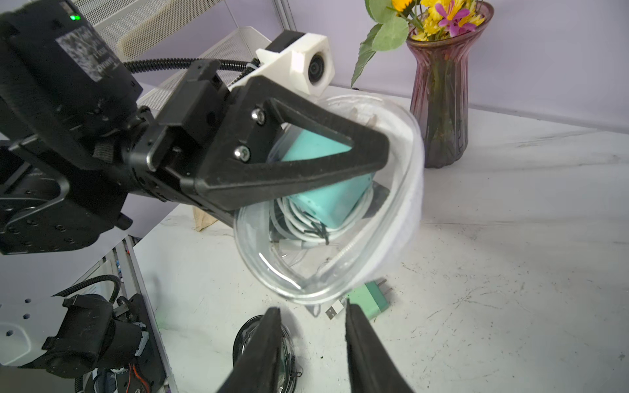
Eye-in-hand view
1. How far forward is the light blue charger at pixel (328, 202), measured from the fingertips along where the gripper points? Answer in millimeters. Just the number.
27
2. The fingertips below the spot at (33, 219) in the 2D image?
yes
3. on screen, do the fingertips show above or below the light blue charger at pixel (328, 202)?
below
